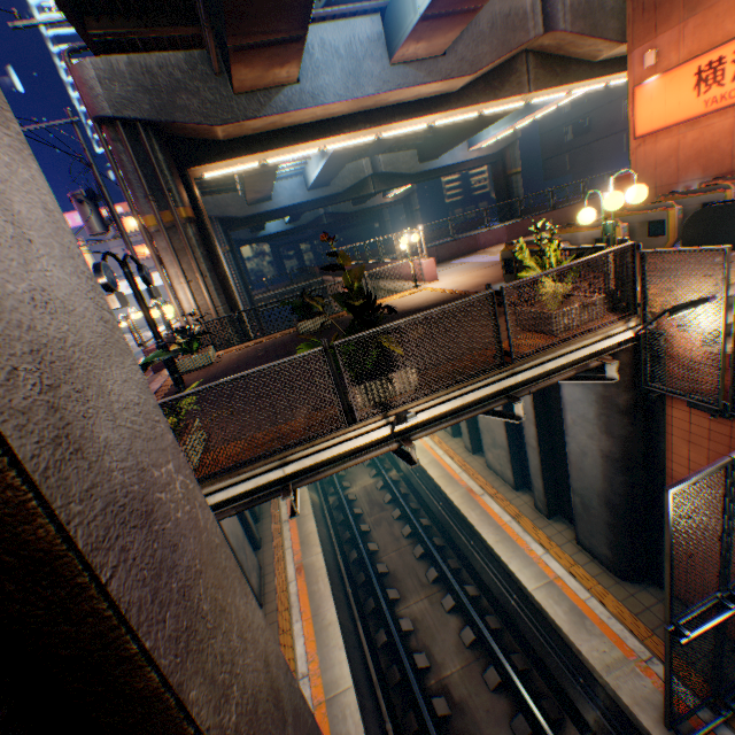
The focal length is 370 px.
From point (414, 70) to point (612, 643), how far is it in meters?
17.2

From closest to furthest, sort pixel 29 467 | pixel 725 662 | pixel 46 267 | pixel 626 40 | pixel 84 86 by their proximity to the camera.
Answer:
pixel 29 467
pixel 46 267
pixel 725 662
pixel 84 86
pixel 626 40

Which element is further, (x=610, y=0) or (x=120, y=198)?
(x=120, y=198)

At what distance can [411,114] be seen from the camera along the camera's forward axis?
14633 mm

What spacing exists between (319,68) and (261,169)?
35.0 feet

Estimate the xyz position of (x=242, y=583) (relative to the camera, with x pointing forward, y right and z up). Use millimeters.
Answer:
(3324, -1127, -1958)

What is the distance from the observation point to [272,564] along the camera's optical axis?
1158cm

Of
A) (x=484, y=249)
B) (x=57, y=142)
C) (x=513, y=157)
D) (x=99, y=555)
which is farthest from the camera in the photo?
(x=57, y=142)

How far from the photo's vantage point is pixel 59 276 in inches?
82.3

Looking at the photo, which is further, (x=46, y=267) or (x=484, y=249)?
(x=484, y=249)

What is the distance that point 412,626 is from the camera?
9859mm

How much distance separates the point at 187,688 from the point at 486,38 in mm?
18581

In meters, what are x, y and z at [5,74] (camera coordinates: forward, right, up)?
(54.41, -53.64, 43.44)

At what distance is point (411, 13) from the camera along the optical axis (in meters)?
10.7

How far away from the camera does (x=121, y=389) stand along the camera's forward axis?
234 cm

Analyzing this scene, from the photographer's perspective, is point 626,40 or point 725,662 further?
point 626,40

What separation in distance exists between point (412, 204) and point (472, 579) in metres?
62.1

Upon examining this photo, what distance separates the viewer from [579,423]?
7883mm

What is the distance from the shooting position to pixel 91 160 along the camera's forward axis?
14.7 metres

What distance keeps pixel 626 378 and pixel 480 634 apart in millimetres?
7132

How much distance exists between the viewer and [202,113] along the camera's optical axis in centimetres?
1155

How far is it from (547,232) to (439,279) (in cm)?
1000

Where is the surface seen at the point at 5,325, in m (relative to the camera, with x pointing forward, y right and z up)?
(1.54, -1.52, 0.18)
